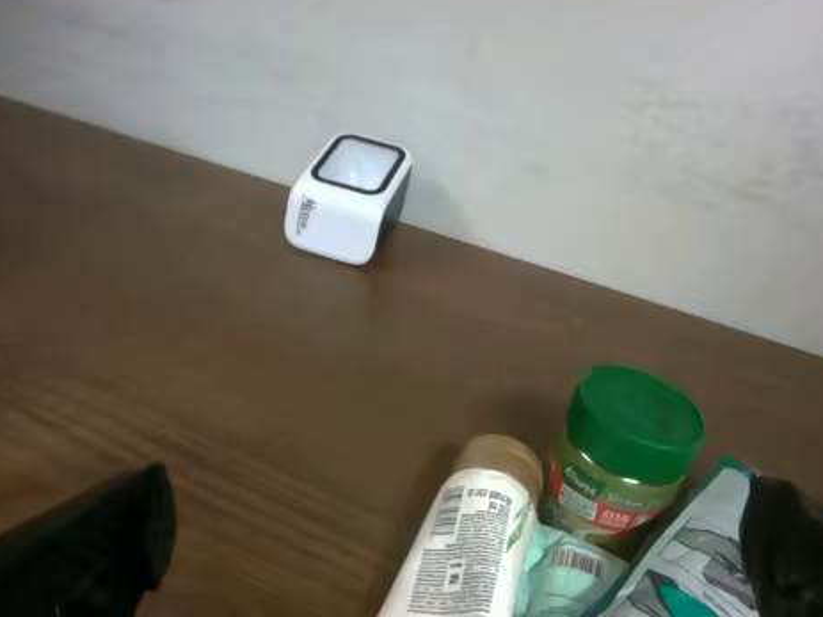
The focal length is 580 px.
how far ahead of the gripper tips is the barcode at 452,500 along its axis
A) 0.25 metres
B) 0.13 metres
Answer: B)
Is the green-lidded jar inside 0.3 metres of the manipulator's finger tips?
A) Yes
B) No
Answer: A)
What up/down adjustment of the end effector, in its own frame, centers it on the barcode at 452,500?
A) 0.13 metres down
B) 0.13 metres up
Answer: A)
